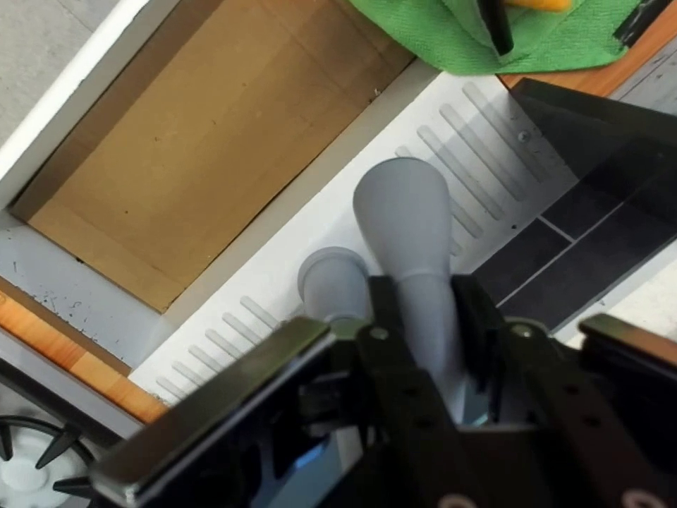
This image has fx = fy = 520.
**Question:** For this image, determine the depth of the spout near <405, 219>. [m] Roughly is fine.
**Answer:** 0.17 m.

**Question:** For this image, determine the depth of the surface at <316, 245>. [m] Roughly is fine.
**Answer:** 0.34 m.

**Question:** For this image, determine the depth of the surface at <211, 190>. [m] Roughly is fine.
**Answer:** 0.42 m.

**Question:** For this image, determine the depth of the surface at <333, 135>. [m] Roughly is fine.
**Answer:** 0.41 m.

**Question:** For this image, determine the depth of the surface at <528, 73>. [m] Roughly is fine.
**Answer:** 0.31 m.

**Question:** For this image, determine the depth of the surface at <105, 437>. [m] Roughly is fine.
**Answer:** 0.37 m.

